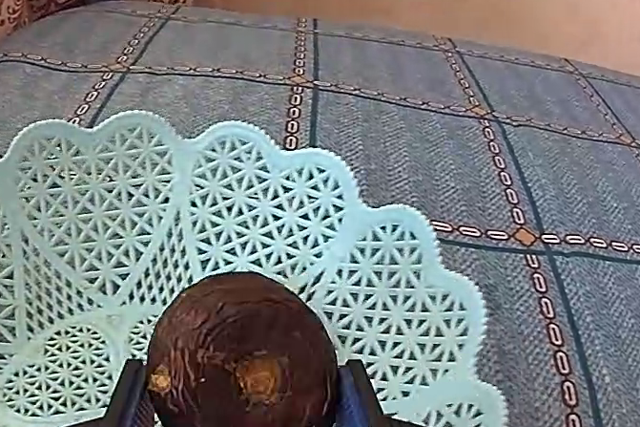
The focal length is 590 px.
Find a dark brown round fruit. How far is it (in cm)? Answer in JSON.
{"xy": [237, 361], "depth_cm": 10.8}
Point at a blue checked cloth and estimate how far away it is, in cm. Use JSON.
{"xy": [592, 197], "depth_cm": 30.5}
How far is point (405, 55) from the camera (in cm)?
44.9
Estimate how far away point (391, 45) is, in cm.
46.6
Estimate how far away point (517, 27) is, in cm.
101.4
